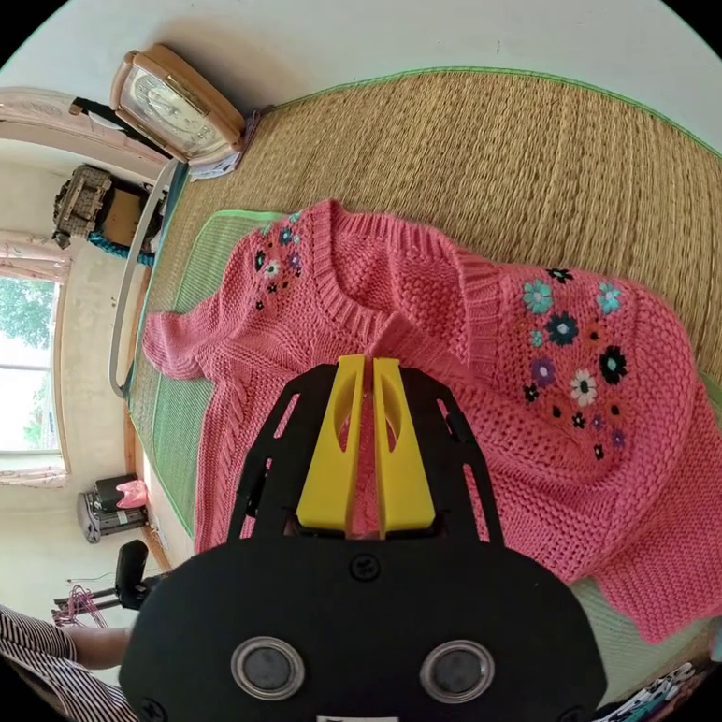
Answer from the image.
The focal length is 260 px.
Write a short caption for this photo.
Gripper over a pink flowered sweater
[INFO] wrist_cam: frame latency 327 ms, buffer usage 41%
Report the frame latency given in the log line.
327 ms
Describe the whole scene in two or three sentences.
A black gripper with yellow fingertips is held over a pink knitted sweater with colorful embroidered flowers, which is spread out on woven mats. The wide fisheye view also shows a pale wall, a window with light curtains and various household items to the left. Part of a person in striped clothing is visible in the lower left corner.
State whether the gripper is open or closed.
The gripper is nearly closed, with only a narrow gap between its yellow fingertips.
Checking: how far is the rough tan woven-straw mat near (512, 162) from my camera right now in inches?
Approximately 7 in.
